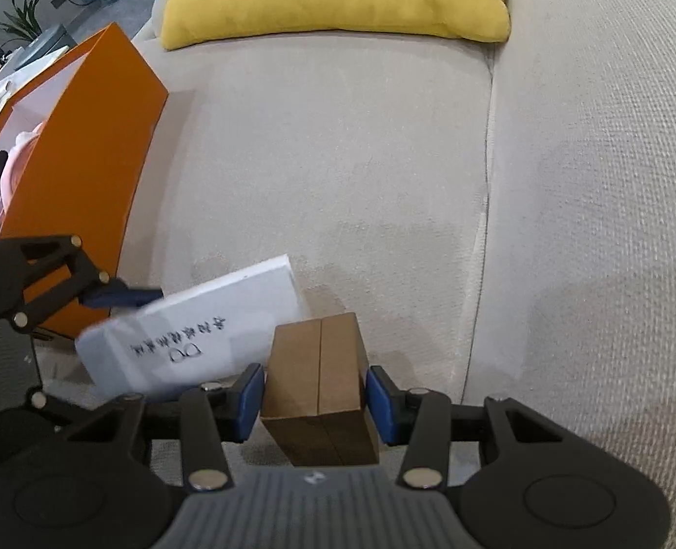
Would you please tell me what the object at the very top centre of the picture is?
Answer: It is a yellow cushion.
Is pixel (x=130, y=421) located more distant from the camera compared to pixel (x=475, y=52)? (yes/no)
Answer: no
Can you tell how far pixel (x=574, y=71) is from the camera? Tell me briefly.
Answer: About 163 mm.
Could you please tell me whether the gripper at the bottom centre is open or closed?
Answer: It is closed on an object held between its blue-tipped fingers.
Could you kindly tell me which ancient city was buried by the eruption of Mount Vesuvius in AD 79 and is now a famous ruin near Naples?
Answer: Pompeii
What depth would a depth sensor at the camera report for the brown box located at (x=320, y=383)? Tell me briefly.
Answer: It's roughly 126 mm from the lens.
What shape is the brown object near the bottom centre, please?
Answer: A rectangular box shape
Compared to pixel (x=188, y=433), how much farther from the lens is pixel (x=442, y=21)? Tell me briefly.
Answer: Pixel (x=442, y=21) sits 215 mm further back.
